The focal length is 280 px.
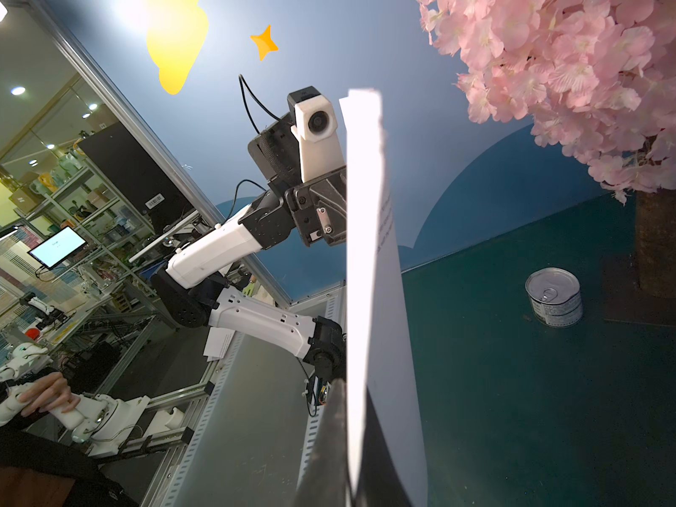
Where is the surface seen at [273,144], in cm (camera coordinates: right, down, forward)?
(-8.2, -13.2, 36.2)

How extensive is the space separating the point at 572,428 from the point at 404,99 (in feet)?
2.027

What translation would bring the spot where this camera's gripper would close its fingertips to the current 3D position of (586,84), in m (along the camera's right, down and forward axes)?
(0.230, -0.191, 0.154)

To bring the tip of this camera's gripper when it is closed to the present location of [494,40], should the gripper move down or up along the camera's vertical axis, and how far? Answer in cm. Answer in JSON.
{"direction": "up", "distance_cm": 23.0}

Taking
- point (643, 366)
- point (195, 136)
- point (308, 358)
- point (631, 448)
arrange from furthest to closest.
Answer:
point (195, 136) → point (308, 358) → point (643, 366) → point (631, 448)

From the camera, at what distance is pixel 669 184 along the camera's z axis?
31.5cm

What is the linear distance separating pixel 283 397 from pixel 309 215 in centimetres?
53.0

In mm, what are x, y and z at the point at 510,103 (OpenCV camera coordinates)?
(196, -158, 310)

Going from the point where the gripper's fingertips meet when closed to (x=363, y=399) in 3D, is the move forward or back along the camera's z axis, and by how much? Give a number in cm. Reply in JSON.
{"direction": "back", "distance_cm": 2.4}

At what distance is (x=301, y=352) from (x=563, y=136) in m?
0.534

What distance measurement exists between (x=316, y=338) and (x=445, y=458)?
0.918ft

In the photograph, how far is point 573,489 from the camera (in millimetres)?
368

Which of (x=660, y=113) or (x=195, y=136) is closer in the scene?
(x=660, y=113)

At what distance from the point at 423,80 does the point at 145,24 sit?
0.609 m

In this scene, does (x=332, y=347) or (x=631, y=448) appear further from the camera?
(x=332, y=347)

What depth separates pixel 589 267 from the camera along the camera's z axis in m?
0.552

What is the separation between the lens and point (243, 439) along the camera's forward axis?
0.711 metres

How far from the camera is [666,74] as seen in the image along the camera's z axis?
244mm

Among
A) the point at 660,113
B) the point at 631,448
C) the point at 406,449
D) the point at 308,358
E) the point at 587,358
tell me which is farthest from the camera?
the point at 308,358

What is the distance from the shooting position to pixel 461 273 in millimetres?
717

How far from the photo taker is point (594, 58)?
234 millimetres

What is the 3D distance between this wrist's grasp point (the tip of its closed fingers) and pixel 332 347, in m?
0.487

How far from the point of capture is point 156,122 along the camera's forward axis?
71.0cm

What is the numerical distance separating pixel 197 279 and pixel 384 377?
50.7 centimetres

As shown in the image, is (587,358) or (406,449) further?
(587,358)

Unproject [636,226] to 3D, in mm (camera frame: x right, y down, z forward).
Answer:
(441, -37, 409)

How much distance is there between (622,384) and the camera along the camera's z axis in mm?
408
